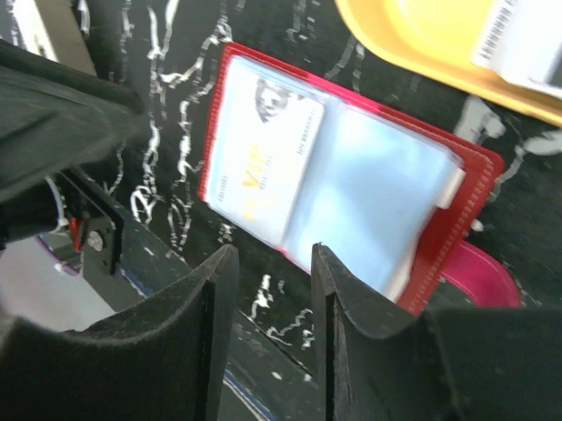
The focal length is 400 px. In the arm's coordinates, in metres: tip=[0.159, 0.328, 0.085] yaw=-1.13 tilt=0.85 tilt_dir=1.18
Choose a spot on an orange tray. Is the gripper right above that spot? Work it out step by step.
Orange tray: pixel (418, 29)
Where the gripper would land: (348, 214)
Offset right in the picture ≈ 0.026 m
Offset up in the picture ≈ 0.084 m
Picture right, in the arm's axes = (cos(yaw), sin(yaw)) = (cos(-1.13), sin(-1.13)) = (0.427, -0.904)
Picture up, in the arm's axes = (-sin(yaw), cos(yaw)) = (0.904, 0.427)
Move = offset right · picture right + offset up · picture up = 0.026 · (0.427, -0.904) + 0.084 · (0.904, 0.427) = (0.087, 0.012) m
Target = tip + move = (0.159, 0.328) + (0.087, 0.012) = (0.246, 0.340) m
Distance to move = √(0.087² + 0.012²) = 0.088 m
Lined up (within 0.02 m)? 0.088 ≥ 0.02, so no
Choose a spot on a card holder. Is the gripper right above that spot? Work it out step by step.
Card holder: pixel (330, 171)
Where the gripper would land: (348, 214)
Offset right in the picture ≈ -0.012 m
Offset up in the picture ≈ 0.020 m
Picture right, in the arm's axes = (cos(yaw), sin(yaw)) = (cos(-1.13), sin(-1.13)) = (0.427, -0.904)
Picture up, in the arm's axes = (-sin(yaw), cos(yaw)) = (0.904, 0.427)
Move = offset right · picture right + offset up · picture up = -0.012 · (0.427, -0.904) + 0.020 · (0.904, 0.427) = (0.013, 0.019) m
Target = tip + move = (0.159, 0.328) + (0.013, 0.019) = (0.172, 0.347) m
Distance to move = √(0.013² + 0.019²) = 0.023 m
Lined up (within 0.02 m)? 0.023 ≥ 0.02, so no
